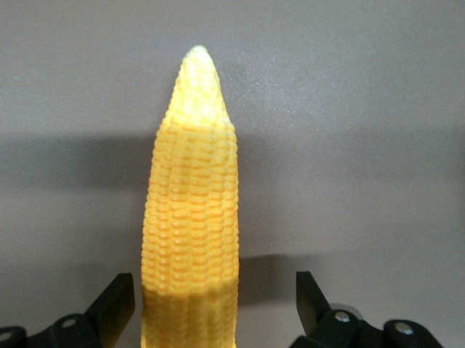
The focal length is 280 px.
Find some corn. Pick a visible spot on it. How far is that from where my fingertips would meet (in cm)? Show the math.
Where the fingertips would meet: pixel (215, 277), depth: about 16.4 cm
Corn: pixel (191, 235), depth: about 12.3 cm
Ahead = object depth - fingertip depth = 12.3 - 16.4 = -4.1 cm
Right of the fingertips: about -0.8 cm
Down from the fingertips: about -3.3 cm
Straight-line distance = sqrt(ahead^2 + right^2 + down^2) = sqrt((-4.1)^2 + (-0.8)^2 + (-3.3)^2) = 5.3 cm
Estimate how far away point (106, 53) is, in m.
0.141
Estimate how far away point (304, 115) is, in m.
0.154
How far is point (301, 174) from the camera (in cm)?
15.9
